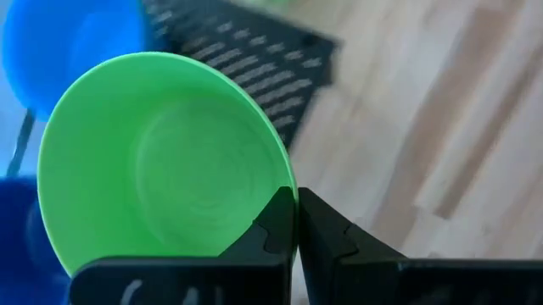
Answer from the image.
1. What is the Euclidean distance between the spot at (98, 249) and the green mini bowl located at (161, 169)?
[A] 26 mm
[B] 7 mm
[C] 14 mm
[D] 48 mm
[D] 48 mm
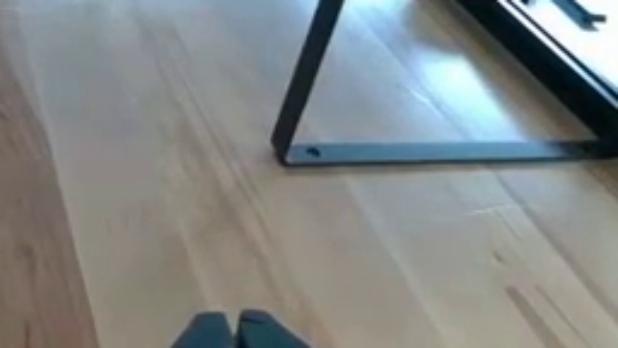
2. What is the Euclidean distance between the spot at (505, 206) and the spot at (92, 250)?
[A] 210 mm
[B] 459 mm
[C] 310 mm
[A] 210 mm
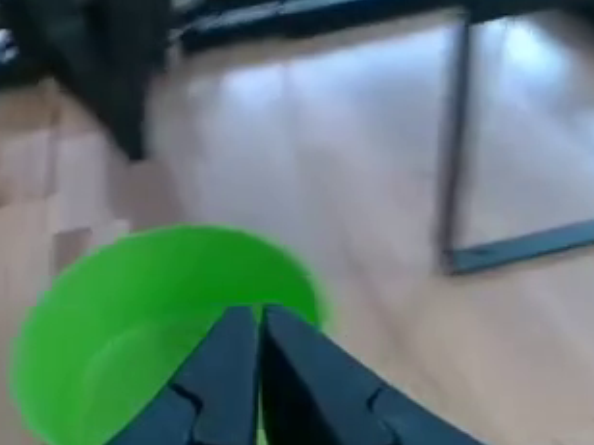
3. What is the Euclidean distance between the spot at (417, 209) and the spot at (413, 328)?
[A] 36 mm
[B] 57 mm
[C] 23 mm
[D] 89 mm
[D] 89 mm
